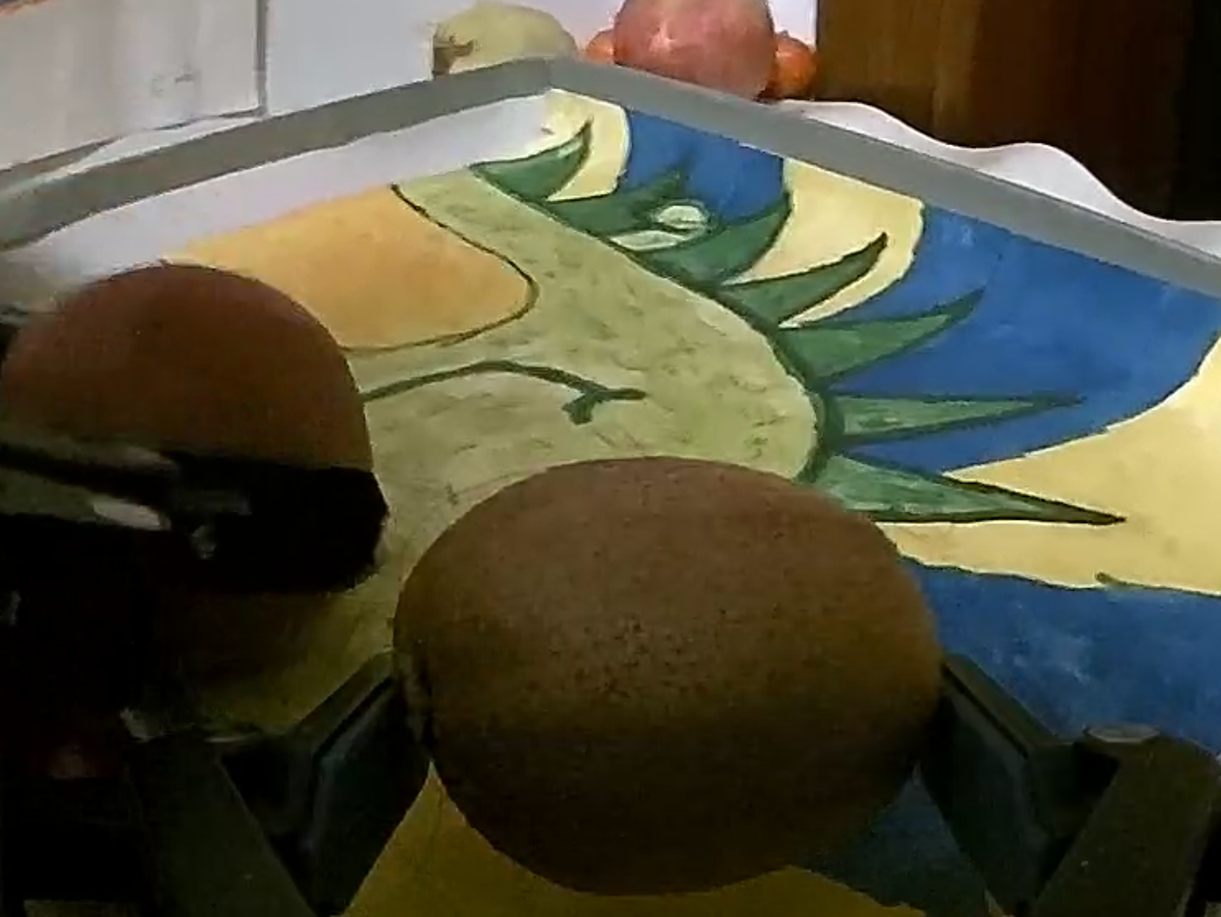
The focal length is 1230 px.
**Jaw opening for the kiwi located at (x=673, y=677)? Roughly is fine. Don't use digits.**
Five centimetres

